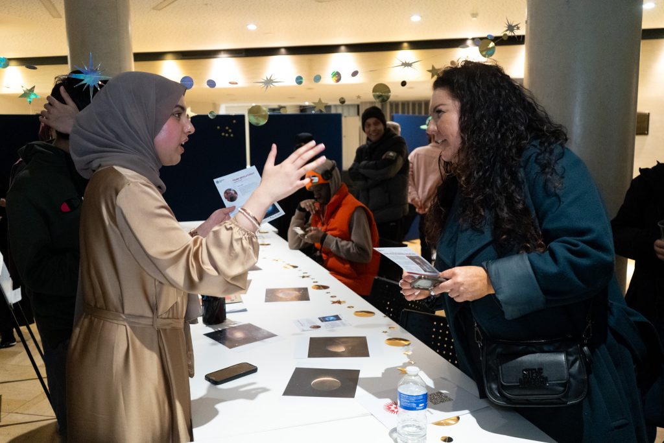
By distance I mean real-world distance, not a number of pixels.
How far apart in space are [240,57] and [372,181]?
6018mm

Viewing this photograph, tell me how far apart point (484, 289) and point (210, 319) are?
1316 millimetres

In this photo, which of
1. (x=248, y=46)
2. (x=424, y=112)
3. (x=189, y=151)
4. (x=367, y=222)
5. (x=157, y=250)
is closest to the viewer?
(x=157, y=250)

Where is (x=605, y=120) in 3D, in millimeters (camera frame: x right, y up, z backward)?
(1473, 540, -2730)

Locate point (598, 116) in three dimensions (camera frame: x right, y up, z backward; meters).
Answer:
(1.43, 0.56, -2.73)

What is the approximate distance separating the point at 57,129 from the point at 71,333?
821 millimetres

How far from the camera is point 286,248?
13.5 feet

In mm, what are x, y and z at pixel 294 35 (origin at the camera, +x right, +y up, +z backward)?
(-656, 3261, -8930)

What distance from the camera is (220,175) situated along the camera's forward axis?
19.0 ft

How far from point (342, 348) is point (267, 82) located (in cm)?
210

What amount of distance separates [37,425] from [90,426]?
211 centimetres

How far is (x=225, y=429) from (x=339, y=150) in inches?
194

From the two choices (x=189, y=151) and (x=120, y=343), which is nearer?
(x=120, y=343)

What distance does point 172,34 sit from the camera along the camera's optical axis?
8.54 m

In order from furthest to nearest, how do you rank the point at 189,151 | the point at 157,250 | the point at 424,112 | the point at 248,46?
1. the point at 424,112
2. the point at 248,46
3. the point at 189,151
4. the point at 157,250

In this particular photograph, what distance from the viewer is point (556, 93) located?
2.76m

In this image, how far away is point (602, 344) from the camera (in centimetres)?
144

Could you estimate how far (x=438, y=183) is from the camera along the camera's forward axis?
205 cm

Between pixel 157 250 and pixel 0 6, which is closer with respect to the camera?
pixel 157 250

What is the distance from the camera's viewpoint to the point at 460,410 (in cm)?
147

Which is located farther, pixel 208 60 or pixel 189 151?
pixel 208 60

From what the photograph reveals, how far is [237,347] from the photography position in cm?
199

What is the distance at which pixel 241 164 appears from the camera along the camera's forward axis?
5930 millimetres
